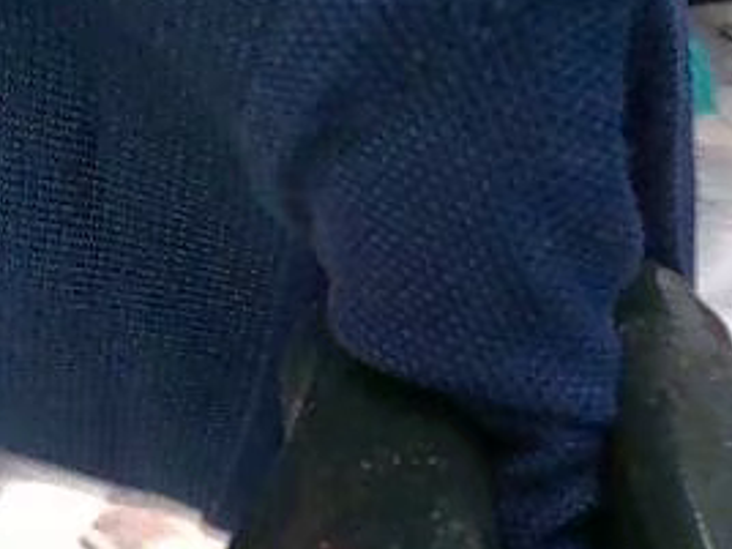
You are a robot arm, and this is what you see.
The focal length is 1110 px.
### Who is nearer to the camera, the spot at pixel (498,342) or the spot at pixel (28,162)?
the spot at pixel (498,342)

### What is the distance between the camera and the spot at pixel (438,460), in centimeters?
~6.0 centimeters

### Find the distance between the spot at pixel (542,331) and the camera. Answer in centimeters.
~6.3 centimeters

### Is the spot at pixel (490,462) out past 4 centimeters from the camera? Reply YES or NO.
YES

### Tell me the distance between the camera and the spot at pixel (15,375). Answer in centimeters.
~11.6 centimeters

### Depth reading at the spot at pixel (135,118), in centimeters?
~9.8 centimeters

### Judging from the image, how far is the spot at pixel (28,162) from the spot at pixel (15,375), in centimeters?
~2.5 centimeters

